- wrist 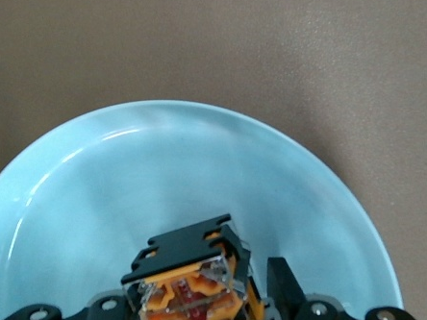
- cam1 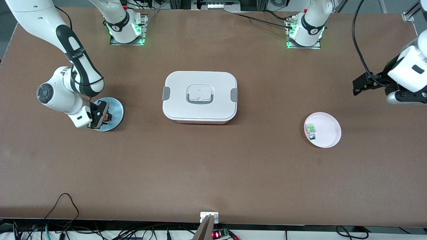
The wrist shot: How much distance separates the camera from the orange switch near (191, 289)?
Close to 11.9 centimetres.

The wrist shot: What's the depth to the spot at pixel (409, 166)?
It's 14.8 centimetres away.

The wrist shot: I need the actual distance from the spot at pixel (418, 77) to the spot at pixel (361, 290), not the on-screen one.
Straight line: 9.0 centimetres.

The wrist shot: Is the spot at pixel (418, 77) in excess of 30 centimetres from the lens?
nope

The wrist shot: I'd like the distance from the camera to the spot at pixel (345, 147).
I'd estimate 15.2 centimetres.

